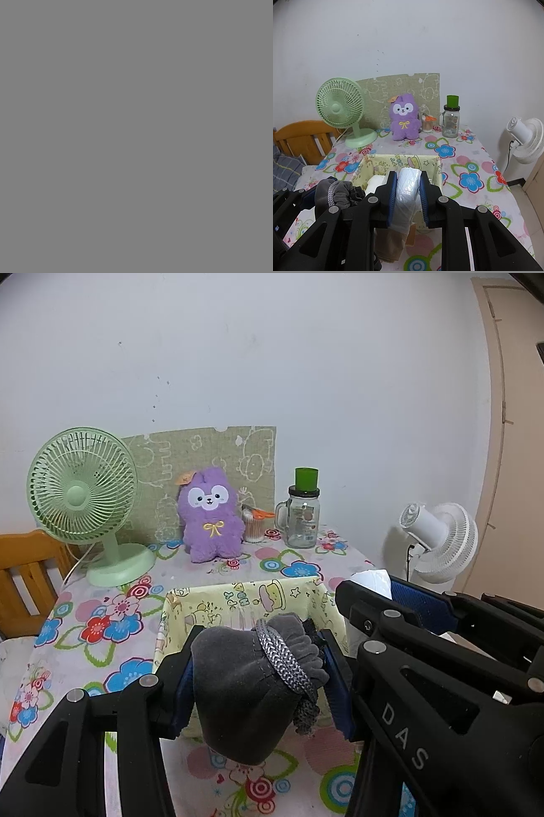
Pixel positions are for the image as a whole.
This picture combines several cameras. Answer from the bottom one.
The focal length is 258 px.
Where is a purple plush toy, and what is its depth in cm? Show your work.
Location: (211, 516)
Edge pixels: (182, 520), (237, 510)
Span in pixels = √((237 - 182)² + (520 - 510)²) = 56 px
True span ≈ 12.5 cm
Depth = focal length · true span / span in pixels = 258 · 12.5 / 56 = 57.6 cm
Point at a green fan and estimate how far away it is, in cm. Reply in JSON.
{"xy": [84, 490], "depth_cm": 32.9}
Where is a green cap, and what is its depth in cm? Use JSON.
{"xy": [306, 479], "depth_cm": 53.1}
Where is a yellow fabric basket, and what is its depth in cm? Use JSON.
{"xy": [215, 603], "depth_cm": 31.4}
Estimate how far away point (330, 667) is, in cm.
8.4
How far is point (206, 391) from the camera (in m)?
0.492
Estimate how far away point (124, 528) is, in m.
0.598
